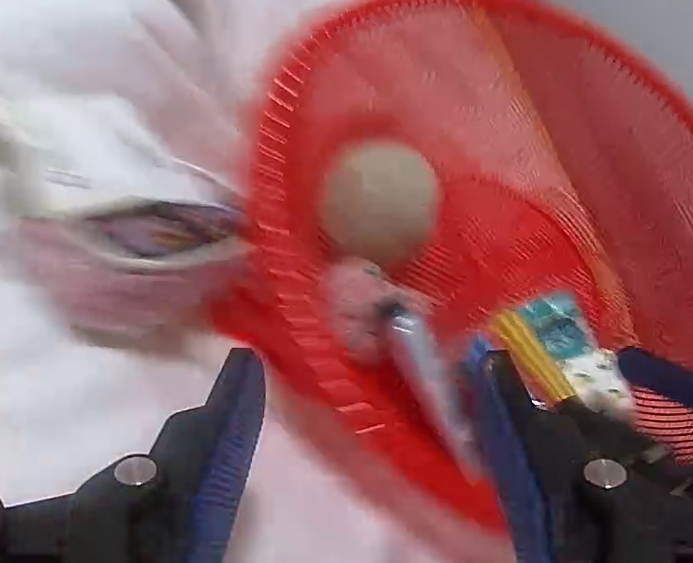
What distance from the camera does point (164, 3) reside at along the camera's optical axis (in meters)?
0.274

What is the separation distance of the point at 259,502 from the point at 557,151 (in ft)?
1.054

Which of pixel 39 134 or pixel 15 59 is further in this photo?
pixel 15 59

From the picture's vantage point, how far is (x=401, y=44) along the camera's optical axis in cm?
33.2

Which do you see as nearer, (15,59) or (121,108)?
(15,59)

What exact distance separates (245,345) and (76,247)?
0.299 feet

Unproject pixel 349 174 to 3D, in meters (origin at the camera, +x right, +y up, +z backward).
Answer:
(0.001, 0.056, -0.295)

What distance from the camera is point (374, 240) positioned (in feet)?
0.978

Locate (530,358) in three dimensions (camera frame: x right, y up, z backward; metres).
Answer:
(0.097, -0.042, -0.289)

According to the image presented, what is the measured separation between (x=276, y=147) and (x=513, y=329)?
16.1 cm

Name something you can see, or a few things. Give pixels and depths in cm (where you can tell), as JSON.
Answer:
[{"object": "beige ball", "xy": [383, 195], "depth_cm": 29.7}, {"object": "silver floral tube", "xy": [424, 374], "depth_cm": 27.3}, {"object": "red mesh basket", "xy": [654, 117]}, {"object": "teal pack", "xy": [558, 324], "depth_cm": 31.3}, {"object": "patterned pouch", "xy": [157, 227], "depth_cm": 18.5}]

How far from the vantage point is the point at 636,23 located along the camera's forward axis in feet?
3.800

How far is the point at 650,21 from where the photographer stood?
1125 mm

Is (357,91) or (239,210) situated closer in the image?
(239,210)

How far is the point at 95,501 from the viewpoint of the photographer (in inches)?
2.85

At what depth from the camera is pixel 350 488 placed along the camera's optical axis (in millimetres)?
212

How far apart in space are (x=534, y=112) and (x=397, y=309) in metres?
0.195

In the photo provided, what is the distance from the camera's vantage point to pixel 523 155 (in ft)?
1.277
